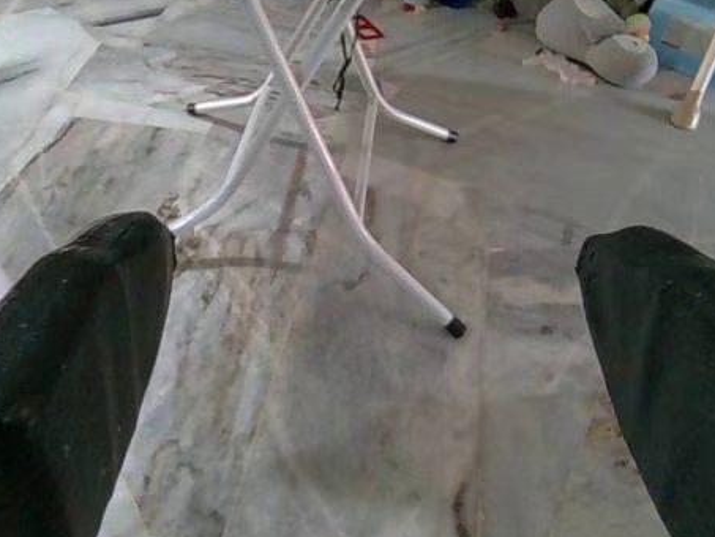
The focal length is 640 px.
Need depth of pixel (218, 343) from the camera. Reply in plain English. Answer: It's about 102.1 cm away.
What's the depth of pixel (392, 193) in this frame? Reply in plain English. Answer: Roughly 132.4 cm from the viewpoint.
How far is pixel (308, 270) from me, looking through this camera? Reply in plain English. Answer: It's roughly 115.0 cm from the lens.
